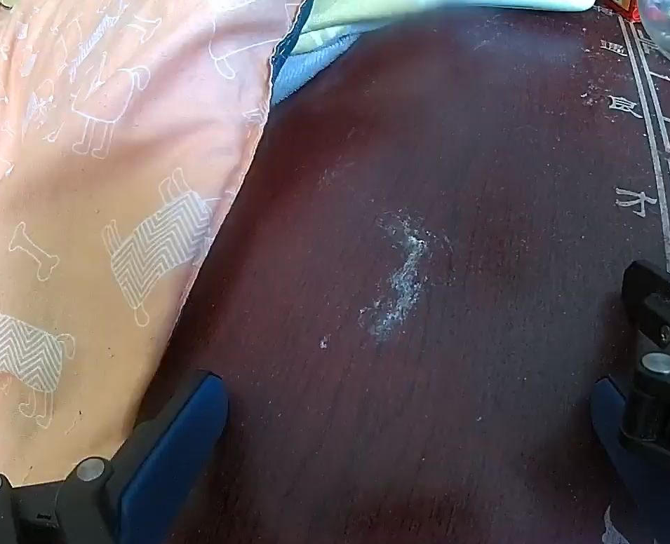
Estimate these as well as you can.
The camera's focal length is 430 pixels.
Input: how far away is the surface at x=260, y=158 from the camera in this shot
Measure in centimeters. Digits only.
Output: 16.2
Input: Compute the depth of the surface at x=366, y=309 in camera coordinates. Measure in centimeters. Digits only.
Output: 12.0
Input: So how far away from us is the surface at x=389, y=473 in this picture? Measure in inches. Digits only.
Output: 3.7
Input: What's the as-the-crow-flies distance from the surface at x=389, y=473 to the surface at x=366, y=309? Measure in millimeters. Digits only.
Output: 45
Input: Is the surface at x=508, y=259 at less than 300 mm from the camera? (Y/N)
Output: Y
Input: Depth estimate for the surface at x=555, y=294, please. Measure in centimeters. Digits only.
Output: 11.4
